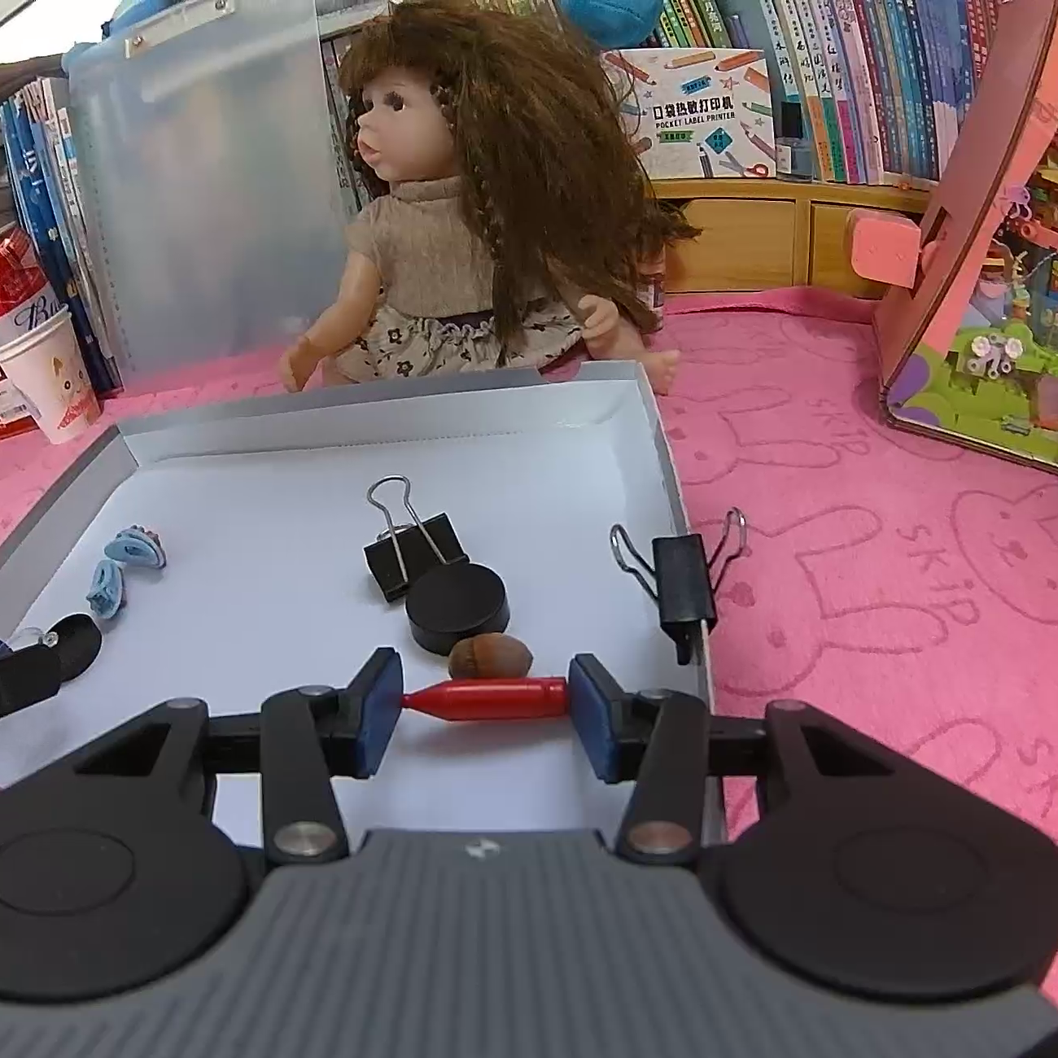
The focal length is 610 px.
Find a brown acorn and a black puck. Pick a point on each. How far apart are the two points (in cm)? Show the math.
Brown acorn: at (492, 655), depth ≈ 17.1 cm
Black puck: at (460, 606), depth ≈ 19.4 cm
Gap across the image ≈ 1.5 cm
Depth gap = 19.4 − 17.1 = 2.3 cm
Straight-line distance = √(gap across the image² + depth gap²) = √(1.5² + 2.3²) = 2.7 cm
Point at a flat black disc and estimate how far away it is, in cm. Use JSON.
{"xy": [77, 639], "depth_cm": 20.9}
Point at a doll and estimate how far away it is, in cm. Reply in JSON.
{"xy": [476, 203], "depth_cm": 28.3}
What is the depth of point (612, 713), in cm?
9.9
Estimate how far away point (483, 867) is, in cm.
5.2
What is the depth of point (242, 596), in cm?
22.8
